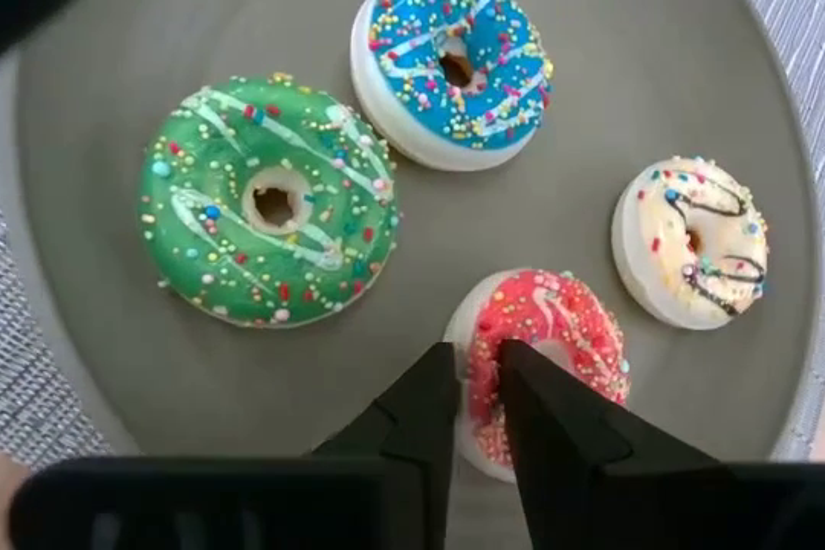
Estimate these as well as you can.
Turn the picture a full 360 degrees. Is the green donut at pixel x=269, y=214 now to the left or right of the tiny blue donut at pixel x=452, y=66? left
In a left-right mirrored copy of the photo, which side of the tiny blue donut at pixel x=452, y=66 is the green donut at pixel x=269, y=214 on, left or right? right
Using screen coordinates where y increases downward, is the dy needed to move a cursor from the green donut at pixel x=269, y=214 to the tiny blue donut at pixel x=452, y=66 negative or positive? negative
